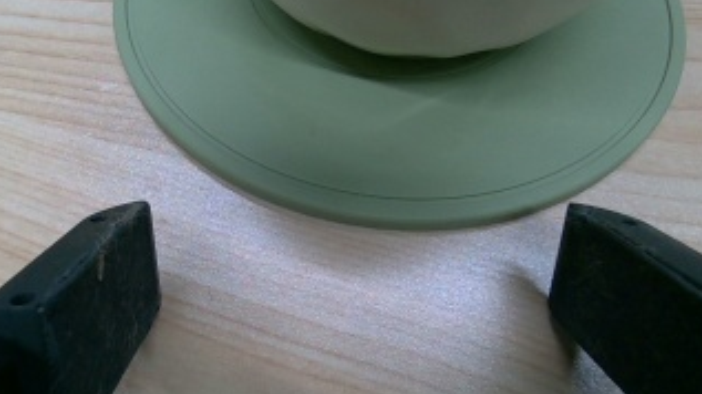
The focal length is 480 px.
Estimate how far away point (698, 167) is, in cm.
11.5
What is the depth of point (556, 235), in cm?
10.6
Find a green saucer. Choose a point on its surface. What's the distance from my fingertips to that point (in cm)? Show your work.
Where the fingertips would meet: pixel (351, 240), depth ≈ 11.2 cm
Green saucer: pixel (375, 140), depth ≈ 11.3 cm
Forward = object depth − fingertip depth = 11.3 − 11.2 = 0.1 cm
Right of the fingertips ≈ 0.6 cm
Down from the fingertips ≈ -2.3 cm
Distance = √(forward² + right² + down²) = √(0.1² + 0.6² + (-2.3)²) = 2.4 cm
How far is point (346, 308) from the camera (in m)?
0.10
